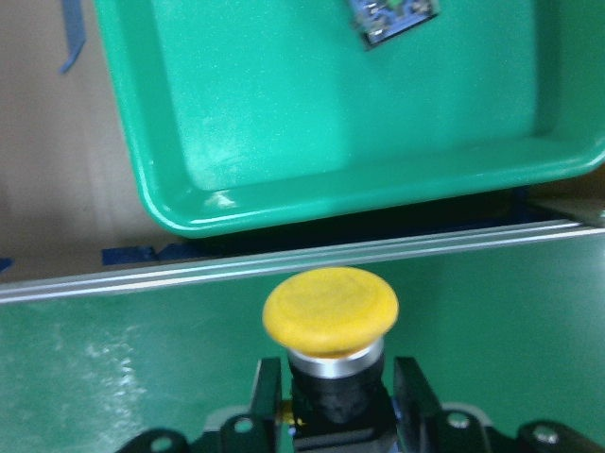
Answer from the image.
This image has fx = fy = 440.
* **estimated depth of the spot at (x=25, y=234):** 251 mm
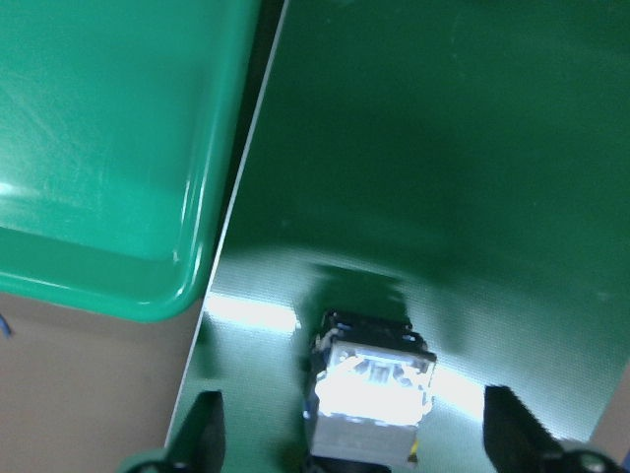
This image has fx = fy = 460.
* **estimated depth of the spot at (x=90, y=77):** 204 mm
